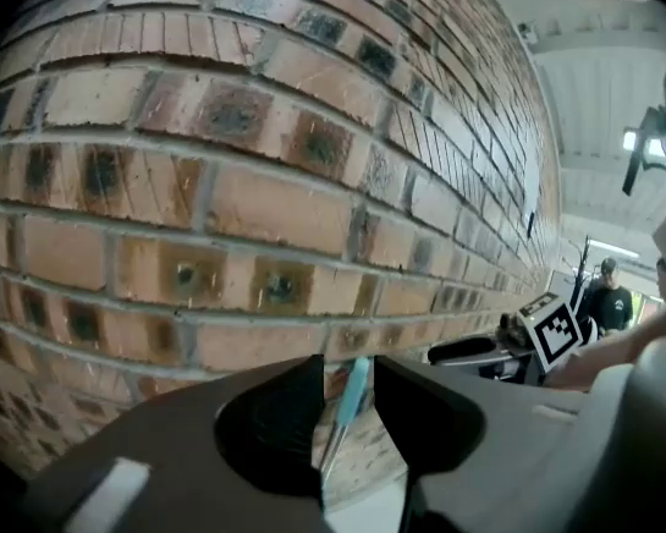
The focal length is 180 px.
**what is the distance from camera to the spot at pixel (359, 127) minus the distance to the spot at pixel (282, 389)
I need it in cm. Use a full sentence.**
The distance from the camera to the spot at pixel (359, 127) exceeds that to the spot at pixel (282, 389) by 7.9 cm.

**Work out which of the spot at pixel (405, 322) and the spot at pixel (309, 238) is closer to the camera. Use a full sentence.**
Checking the spot at pixel (405, 322) against the spot at pixel (309, 238), the one with less depth is the spot at pixel (309, 238).

**How far off is the spot at pixel (385, 154) from whoever took this picture? I need it in cm. Use a full sentence.**
The camera is separated from the spot at pixel (385, 154) by 16.1 cm.

**Is the distance from the camera to the spot at pixel (409, 247) greater than the distance to the spot at pixel (190, 174)? True or false?**
True.

**So how far is the spot at pixel (282, 389) from the spot at pixel (385, 154)? I need it in cm. Use a full sentence.**
distance from the spot at pixel (282, 389) to the spot at pixel (385, 154) is roughly 20.0 cm

**Give me the direct distance from the spot at pixel (359, 127) to the spot at pixel (309, 238). I need it in cm. Use a full sentence.**
The direct distance between the spot at pixel (359, 127) and the spot at pixel (309, 238) works out to 11.2 cm.

**What's the distance between the spot at pixel (405, 322) and the spot at pixel (190, 174)? I need it in cm. Use a full sentence.**
The Euclidean distance from the spot at pixel (405, 322) to the spot at pixel (190, 174) measures 27.8 cm.

